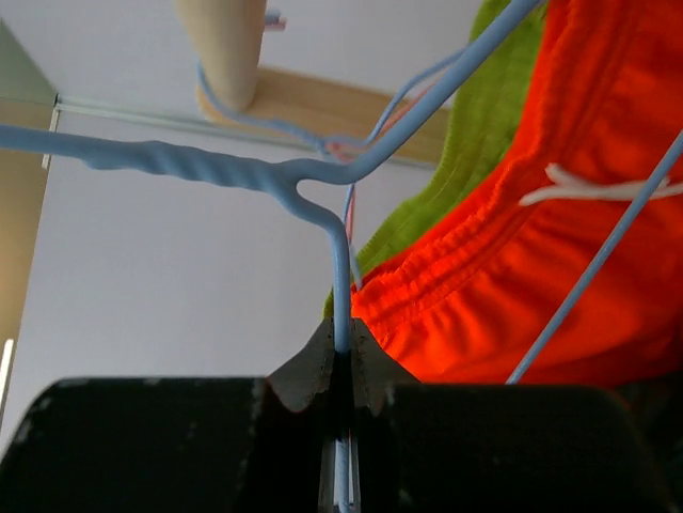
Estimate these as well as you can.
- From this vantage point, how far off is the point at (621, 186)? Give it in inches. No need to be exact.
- 10 inches
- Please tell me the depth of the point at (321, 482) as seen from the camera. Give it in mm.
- 69 millimetres
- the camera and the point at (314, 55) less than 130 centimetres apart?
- Yep
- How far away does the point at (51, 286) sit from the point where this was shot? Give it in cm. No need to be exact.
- 81 centimetres
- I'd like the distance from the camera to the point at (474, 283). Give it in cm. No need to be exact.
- 28 centimetres
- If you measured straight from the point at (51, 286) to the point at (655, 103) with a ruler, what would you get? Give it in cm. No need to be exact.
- 94 centimetres
